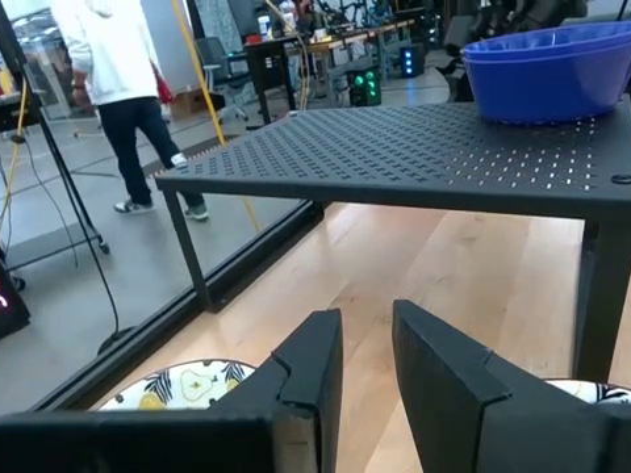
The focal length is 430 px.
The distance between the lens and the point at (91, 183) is 3.433 m.
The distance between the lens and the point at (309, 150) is 0.336 m.
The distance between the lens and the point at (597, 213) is 0.189 m.
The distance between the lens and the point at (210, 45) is 3.401 m.
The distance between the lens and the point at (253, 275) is 0.447 m.
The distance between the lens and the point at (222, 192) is 0.305 m.
